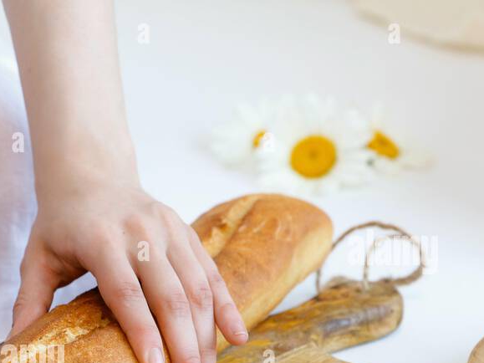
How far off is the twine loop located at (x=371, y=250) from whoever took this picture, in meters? Looks like 1.276 m.
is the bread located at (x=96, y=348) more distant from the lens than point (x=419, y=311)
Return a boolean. False
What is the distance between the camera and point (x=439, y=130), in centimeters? 171.5 cm.
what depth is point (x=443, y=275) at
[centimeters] I'd estimate 136.4 cm.
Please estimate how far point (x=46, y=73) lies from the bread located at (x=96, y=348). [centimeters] That's roughly 24.3 cm.
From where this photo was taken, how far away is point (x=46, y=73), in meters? Its depth is about 1.208 m.
